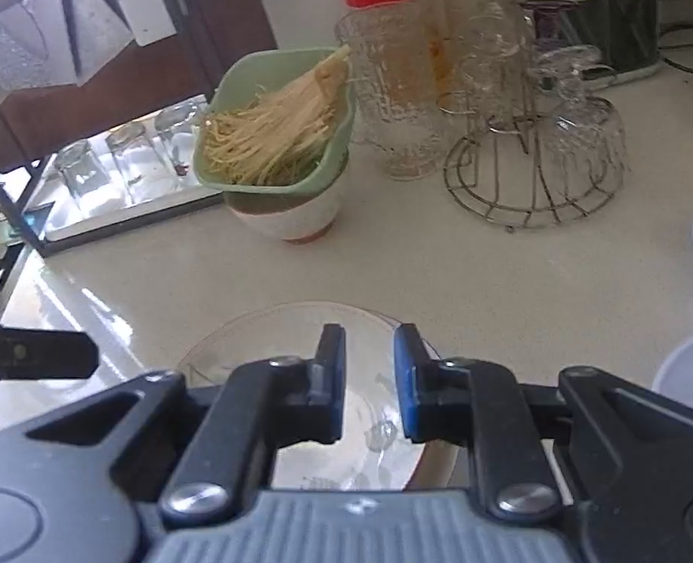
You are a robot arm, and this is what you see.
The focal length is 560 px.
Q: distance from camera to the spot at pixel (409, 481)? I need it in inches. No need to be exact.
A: 11 in
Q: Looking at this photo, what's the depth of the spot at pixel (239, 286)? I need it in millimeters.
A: 488 mm
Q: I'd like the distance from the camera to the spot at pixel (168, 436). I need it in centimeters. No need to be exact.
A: 8 cm
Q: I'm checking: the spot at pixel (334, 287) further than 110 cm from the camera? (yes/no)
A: no
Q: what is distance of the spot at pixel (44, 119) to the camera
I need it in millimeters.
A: 564 mm
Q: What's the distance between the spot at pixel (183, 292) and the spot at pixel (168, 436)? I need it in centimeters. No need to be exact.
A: 44 cm
